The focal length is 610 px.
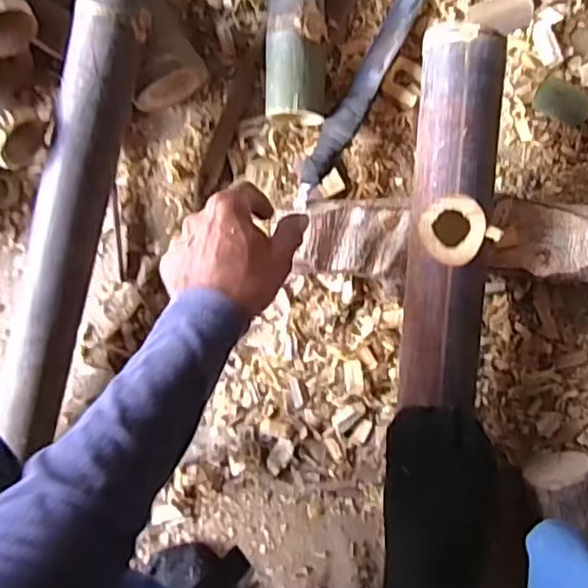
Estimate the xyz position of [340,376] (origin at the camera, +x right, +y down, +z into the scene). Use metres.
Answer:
(0.053, 0.081, 0.628)

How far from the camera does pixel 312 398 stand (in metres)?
0.634

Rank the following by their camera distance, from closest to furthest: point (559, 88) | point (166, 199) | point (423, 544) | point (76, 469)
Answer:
point (76, 469) < point (423, 544) < point (559, 88) < point (166, 199)

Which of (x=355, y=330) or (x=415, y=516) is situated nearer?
(x=415, y=516)

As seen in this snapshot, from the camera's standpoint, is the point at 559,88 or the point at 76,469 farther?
the point at 559,88

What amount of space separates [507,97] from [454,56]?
0.450 feet

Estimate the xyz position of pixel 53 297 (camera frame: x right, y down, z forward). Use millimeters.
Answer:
(-214, -1, 590)

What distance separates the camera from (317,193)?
1.998 ft

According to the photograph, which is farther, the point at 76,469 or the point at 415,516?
the point at 415,516

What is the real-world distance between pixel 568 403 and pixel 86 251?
19.24 inches

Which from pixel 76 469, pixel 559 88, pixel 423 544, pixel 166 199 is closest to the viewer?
pixel 76 469

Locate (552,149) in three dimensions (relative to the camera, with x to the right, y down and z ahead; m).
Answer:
(0.264, -0.147, 0.579)

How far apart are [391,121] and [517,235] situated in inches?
6.76

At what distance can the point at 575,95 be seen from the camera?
561mm

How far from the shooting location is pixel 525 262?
1.787 ft

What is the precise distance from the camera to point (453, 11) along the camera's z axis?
22.92 inches

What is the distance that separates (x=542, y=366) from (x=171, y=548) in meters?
0.416

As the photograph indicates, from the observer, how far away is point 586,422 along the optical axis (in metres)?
0.588

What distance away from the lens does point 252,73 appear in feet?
2.027

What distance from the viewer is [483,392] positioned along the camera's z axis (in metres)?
0.603

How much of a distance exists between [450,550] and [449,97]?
36.5 centimetres

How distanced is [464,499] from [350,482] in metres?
0.160

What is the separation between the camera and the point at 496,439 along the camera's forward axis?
0.603 m
